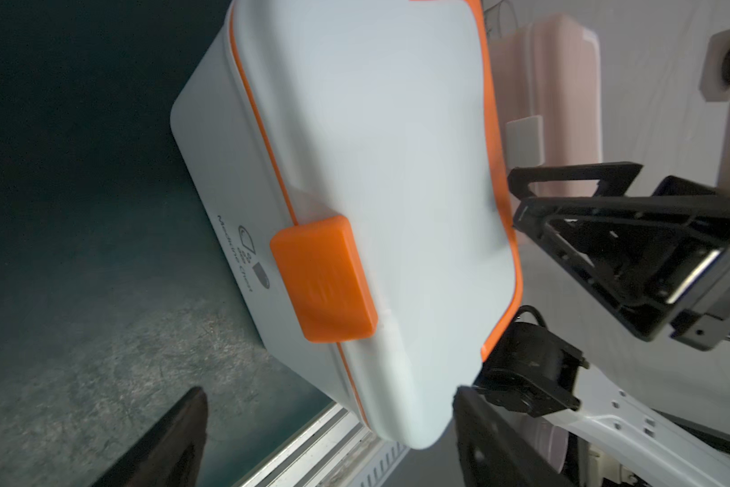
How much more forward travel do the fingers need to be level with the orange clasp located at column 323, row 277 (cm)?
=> 4.2 centimetres
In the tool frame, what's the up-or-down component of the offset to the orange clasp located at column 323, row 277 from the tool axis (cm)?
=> up: 1.9 centimetres
